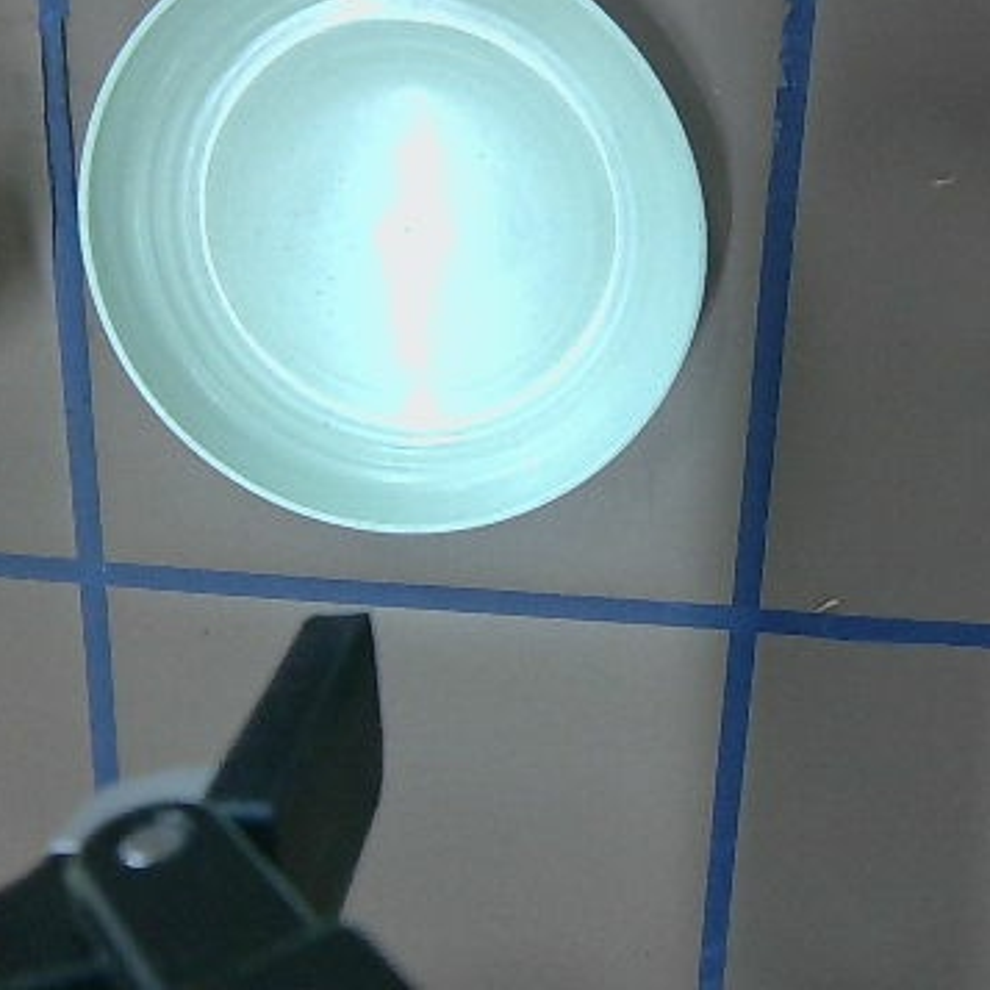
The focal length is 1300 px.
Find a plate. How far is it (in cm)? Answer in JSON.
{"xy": [392, 201], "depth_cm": 41.6}
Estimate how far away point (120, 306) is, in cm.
41.2
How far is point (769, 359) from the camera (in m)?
0.434
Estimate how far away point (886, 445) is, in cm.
44.2
